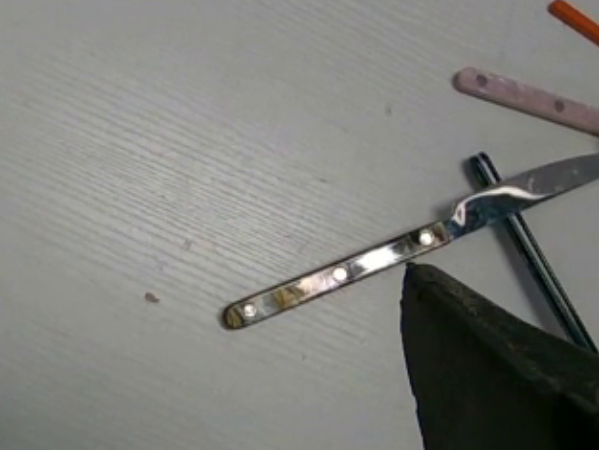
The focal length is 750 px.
0.2 m — is the dark stick at (542, 267) closer than that to the camera?
=> No
How far away from the viewer does the silver knife at (385, 263) sit?
=> About 0.372 m
Which of pixel (500, 113) and pixel (22, 146) is at the greater distance from the camera?
=> Pixel (500, 113)
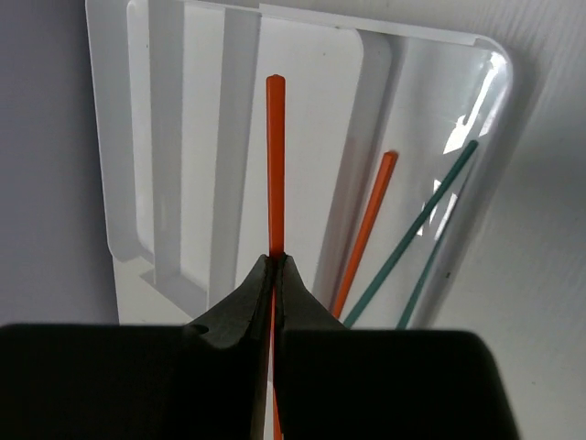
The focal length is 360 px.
0.07 m — is the orange stick at (276, 156) closer than that to the camera?
=> No
How far away from the viewer does the tray at (197, 137) sit?
=> About 0.317 m
Which of pixel (76, 398) and pixel (146, 193) is at the greater distance from the camera?
=> Pixel (146, 193)
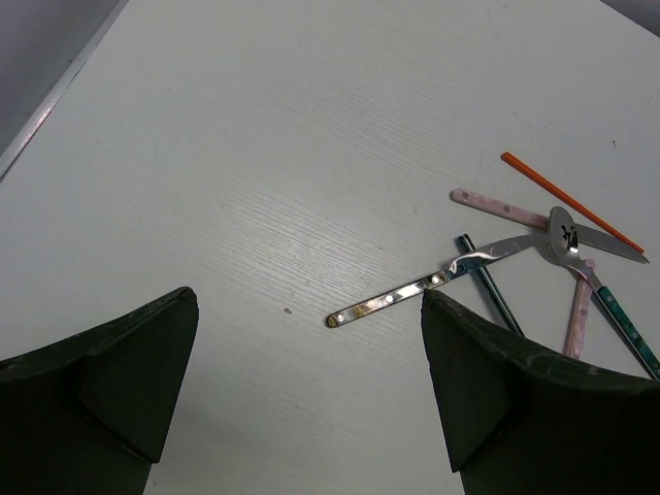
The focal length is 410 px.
0.53 m — is pixel (303, 422) closer than that to the camera?
=> Yes
How far away from the viewer does the shiny riveted silver handle at (397, 296) sit?
=> About 0.363 m
Which of pixel (648, 312) and pixel (23, 449) is at the greater distance from the camera?
=> Pixel (648, 312)
